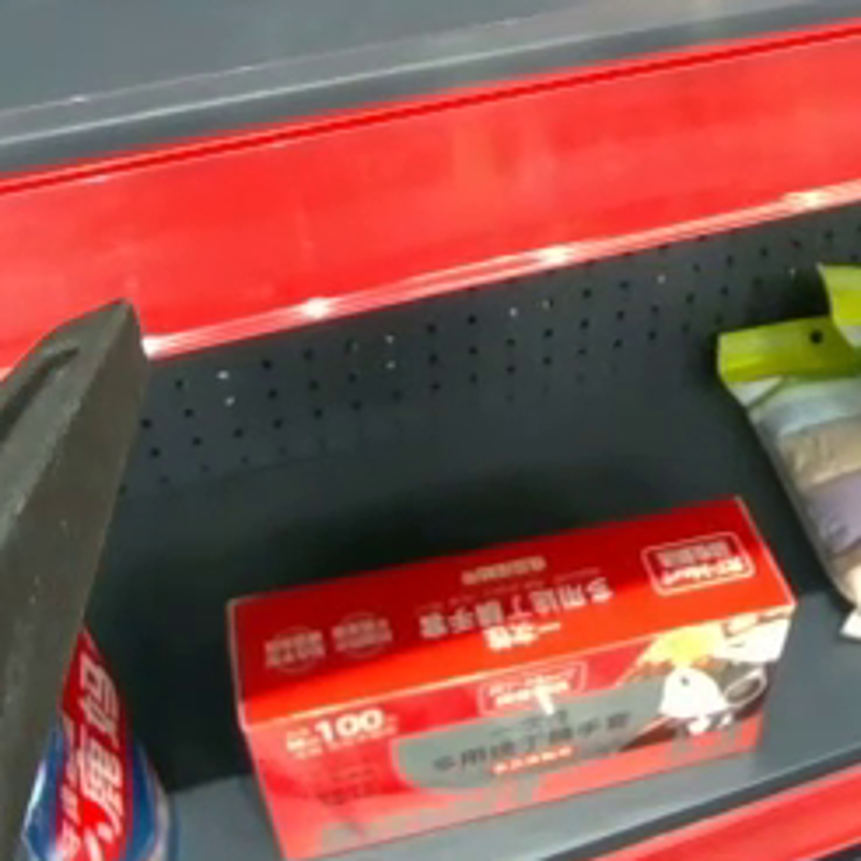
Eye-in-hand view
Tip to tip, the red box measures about 23.9 centimeters.
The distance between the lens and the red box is 47.4 centimeters.
